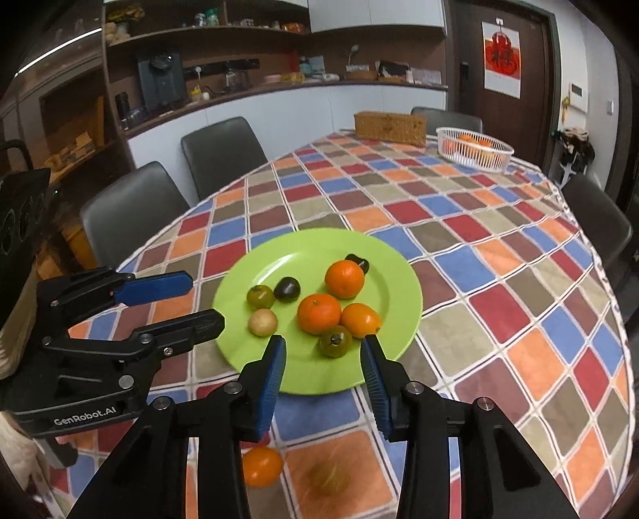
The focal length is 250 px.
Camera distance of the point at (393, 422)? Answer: 0.068 m
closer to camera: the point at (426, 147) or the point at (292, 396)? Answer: The point at (292, 396)
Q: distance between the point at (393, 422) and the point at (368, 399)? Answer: 0.130 m
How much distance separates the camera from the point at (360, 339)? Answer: 0.217 m
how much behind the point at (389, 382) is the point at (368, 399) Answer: 0.099 m
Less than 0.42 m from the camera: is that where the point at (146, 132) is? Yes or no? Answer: No
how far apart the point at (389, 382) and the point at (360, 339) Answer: 0.133 m
